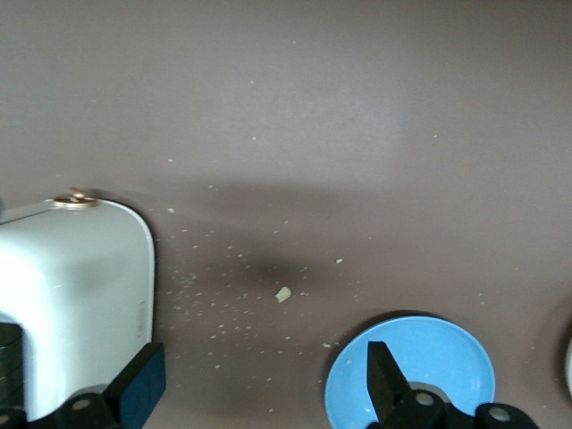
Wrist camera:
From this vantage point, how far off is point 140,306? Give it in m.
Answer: 0.356
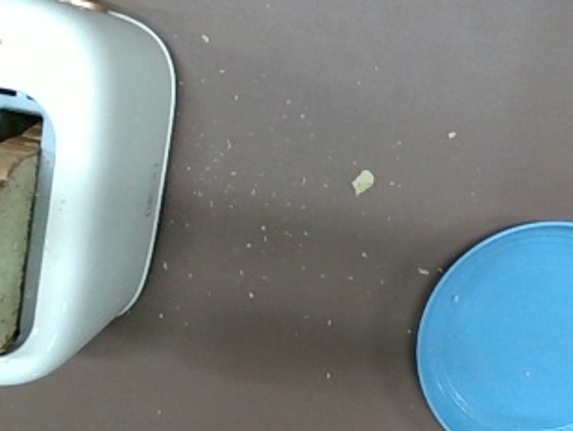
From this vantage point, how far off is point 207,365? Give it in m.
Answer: 0.574
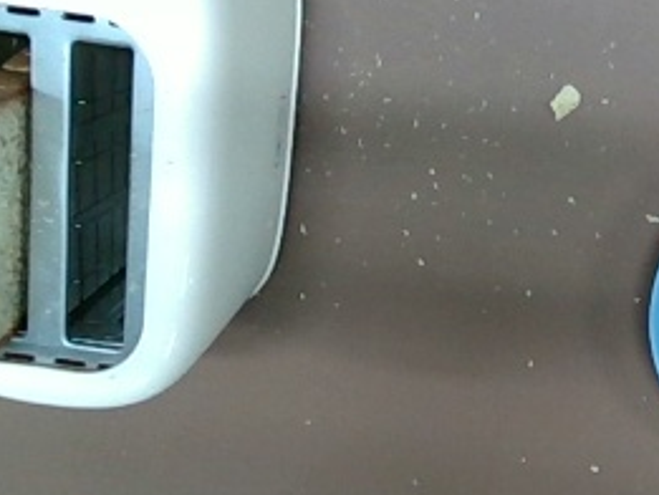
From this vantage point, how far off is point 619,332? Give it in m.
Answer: 0.556
